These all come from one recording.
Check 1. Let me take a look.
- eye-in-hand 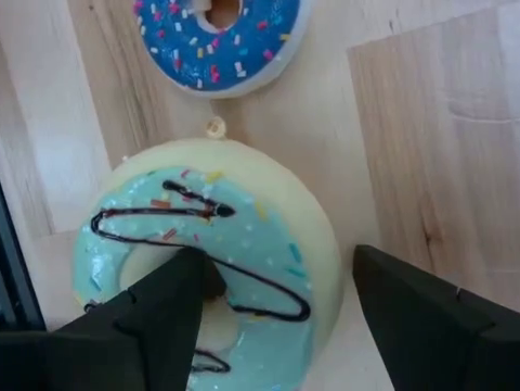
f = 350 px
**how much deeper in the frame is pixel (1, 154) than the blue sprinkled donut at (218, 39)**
43 mm

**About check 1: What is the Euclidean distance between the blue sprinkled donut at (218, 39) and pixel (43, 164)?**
87 mm

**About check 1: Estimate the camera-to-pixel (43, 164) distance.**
130 mm

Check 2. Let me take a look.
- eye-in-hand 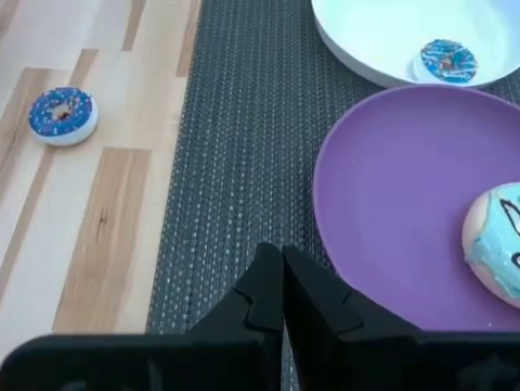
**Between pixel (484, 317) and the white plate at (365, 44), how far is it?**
235 mm

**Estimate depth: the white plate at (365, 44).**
316 mm

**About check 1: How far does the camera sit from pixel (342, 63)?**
102 mm

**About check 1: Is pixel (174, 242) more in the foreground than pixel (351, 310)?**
yes

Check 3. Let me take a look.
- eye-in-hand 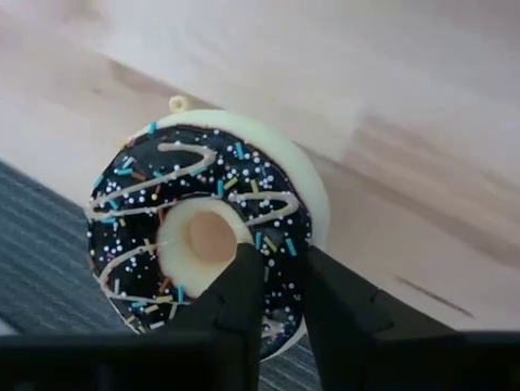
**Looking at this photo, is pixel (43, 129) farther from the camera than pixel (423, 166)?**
yes

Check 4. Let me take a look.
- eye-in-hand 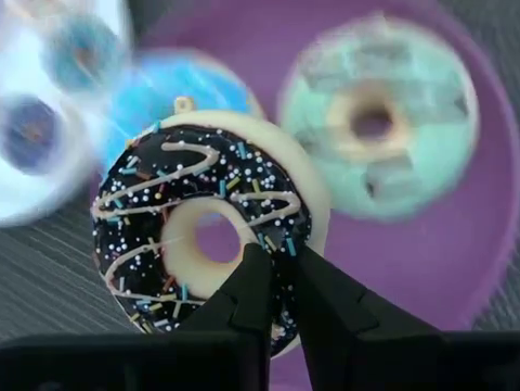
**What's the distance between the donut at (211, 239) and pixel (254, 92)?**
105 mm

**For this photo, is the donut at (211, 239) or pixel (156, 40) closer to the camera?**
the donut at (211, 239)

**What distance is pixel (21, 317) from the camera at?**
240 mm

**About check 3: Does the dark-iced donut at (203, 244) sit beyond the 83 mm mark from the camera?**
yes

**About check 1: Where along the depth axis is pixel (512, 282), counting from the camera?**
102 mm

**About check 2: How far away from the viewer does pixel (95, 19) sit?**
321 mm

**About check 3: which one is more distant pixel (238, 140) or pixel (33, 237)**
pixel (33, 237)

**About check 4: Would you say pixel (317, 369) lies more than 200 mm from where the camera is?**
no

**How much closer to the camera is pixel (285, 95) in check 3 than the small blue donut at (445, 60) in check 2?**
143 mm

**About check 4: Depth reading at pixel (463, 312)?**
163 mm

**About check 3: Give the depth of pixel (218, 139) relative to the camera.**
108 mm

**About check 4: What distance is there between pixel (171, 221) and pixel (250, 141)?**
37 mm

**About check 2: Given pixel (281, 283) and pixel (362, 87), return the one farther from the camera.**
pixel (362, 87)

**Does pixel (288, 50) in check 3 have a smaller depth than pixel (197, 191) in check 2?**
yes

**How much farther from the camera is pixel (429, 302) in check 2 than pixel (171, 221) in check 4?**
103 mm

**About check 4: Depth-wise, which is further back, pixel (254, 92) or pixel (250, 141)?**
pixel (254, 92)

